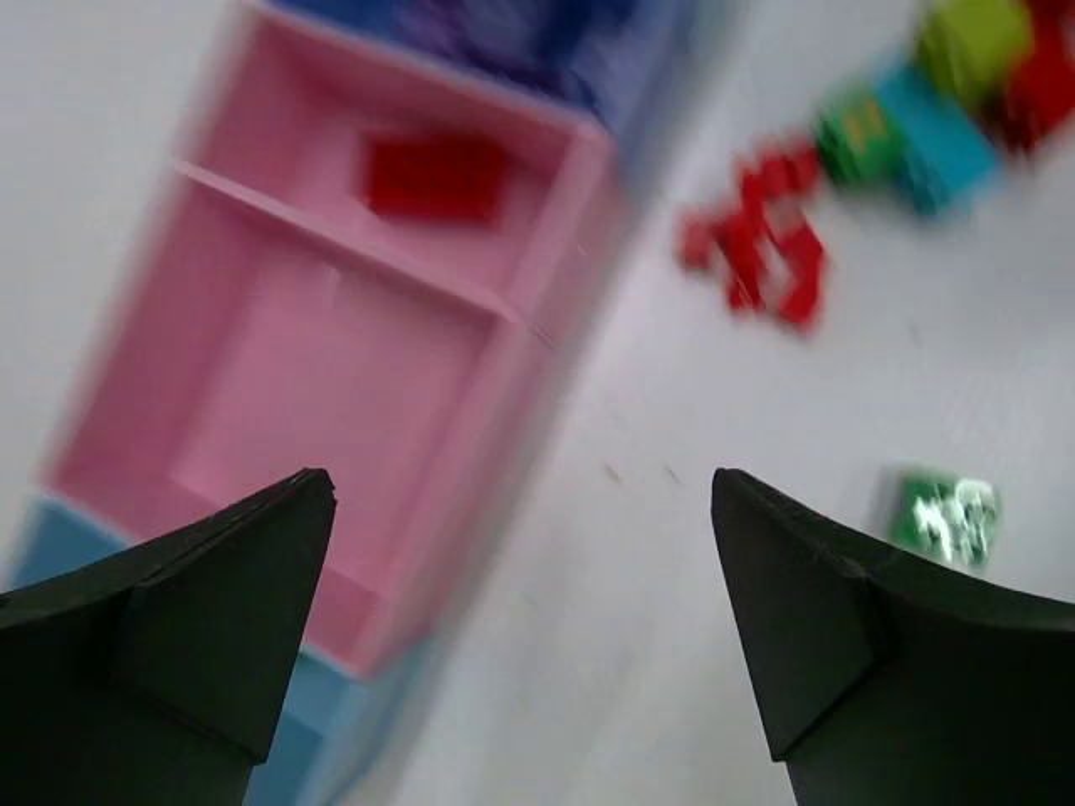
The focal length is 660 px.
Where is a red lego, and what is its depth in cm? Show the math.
Location: (445, 177)
Edge pixels: (366, 169), (505, 183)
Size in the image = √((505 - 366)² + (183 - 169)²) = 140 px
Real size ≈ 6.8 cm
Depth = focal length · real size / size in the image = 660 · 6.8 / 140 = 32.1 cm
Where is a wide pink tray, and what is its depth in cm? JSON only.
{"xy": [299, 331], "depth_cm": 33.6}
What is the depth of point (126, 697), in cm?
8.0
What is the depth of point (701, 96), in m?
0.31
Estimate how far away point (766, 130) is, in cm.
30.1
